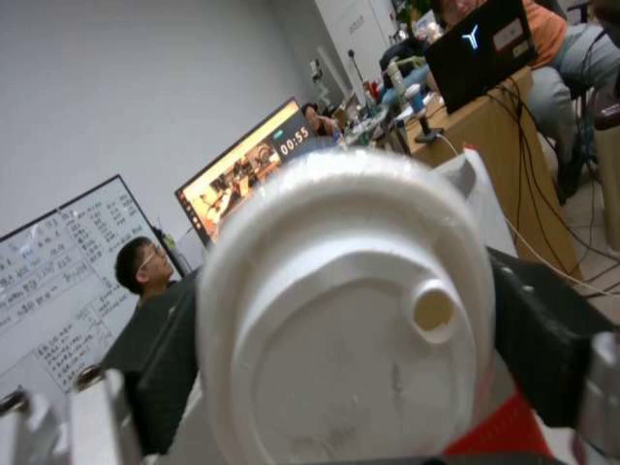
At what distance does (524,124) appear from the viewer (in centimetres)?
119.0

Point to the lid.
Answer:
(349,309)
